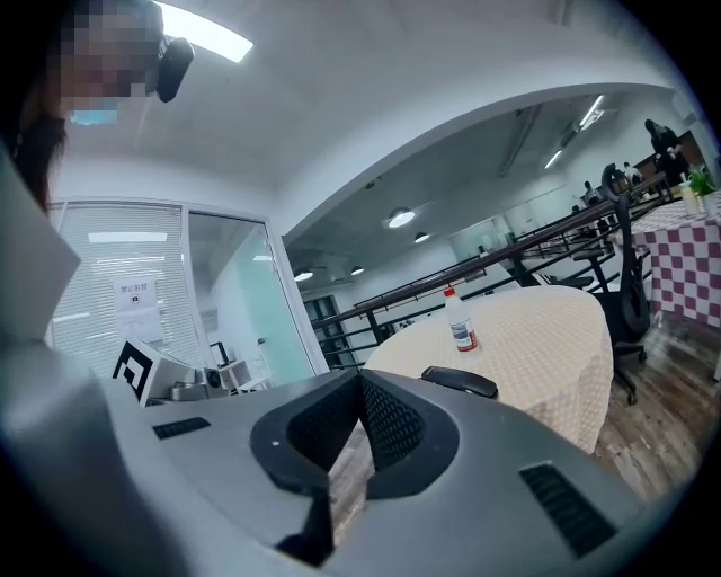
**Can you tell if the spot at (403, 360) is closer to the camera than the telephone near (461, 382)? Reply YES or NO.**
NO

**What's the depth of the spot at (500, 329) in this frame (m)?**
Maybe 0.51 meters.

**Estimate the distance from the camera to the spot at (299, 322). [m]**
Estimated at 1.79 meters.

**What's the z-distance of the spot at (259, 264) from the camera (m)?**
The spot at (259, 264) sits about 1.91 meters away.

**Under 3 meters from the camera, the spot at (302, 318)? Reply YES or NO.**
YES

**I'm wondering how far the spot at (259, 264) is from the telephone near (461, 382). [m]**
That's roughly 2.21 meters.

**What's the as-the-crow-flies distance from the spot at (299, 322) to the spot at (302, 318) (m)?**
About 0.07 meters apart.

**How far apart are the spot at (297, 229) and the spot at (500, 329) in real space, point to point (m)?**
It comes to 2.18 meters.

